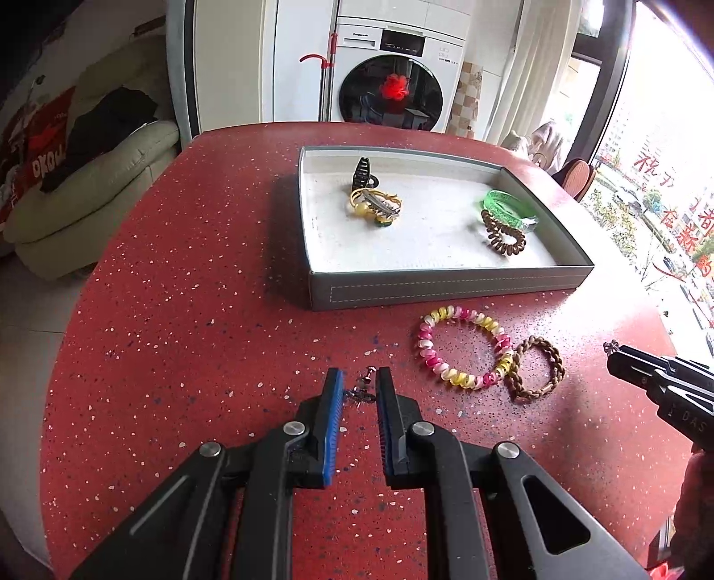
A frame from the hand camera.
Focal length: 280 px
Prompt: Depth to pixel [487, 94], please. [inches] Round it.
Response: 41 inches.

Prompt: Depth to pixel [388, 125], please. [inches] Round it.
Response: 44 inches.

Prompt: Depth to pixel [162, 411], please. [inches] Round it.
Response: 5 inches.

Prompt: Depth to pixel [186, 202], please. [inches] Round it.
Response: 10 inches.

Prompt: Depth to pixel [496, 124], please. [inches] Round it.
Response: 40 inches.

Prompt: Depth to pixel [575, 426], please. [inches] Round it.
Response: 6 inches.

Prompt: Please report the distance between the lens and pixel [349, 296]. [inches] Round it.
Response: 7 inches.

